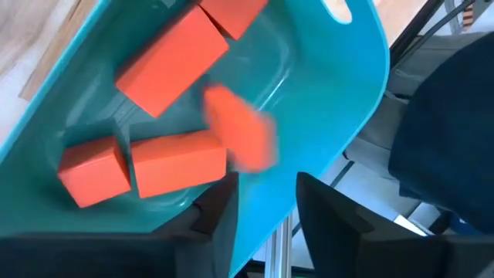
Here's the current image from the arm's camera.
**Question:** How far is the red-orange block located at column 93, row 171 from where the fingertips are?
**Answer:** 4.4 inches

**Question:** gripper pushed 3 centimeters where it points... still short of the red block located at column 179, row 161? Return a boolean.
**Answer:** True

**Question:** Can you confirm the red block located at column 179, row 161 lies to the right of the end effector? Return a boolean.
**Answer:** False

